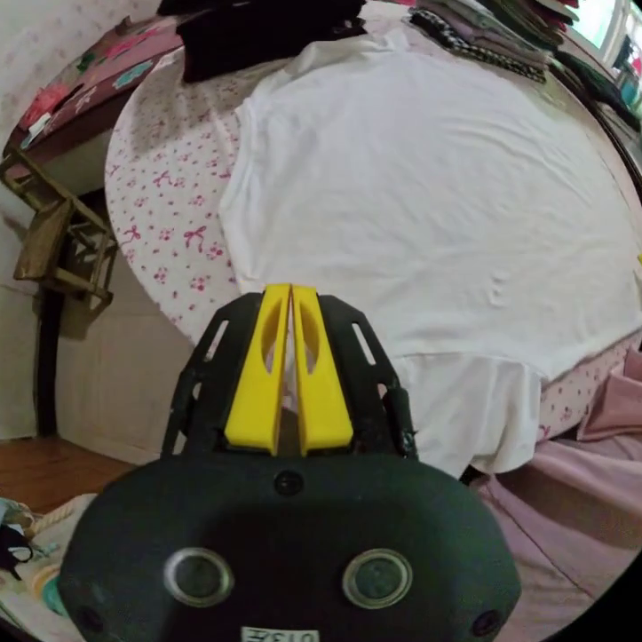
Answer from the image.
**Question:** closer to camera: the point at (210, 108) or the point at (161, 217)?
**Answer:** The point at (161, 217)

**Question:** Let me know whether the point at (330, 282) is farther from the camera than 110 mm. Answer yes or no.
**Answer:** Yes

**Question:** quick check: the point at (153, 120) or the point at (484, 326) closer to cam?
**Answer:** The point at (484, 326)

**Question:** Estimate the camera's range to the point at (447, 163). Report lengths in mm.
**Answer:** Around 236 mm

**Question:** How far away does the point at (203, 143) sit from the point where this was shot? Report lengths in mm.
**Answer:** Around 243 mm

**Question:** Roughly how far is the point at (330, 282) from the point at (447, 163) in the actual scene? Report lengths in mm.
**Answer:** Around 206 mm

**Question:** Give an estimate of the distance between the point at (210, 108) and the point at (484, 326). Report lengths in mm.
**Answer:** Around 446 mm

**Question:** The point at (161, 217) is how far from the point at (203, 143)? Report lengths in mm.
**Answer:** Around 120 mm

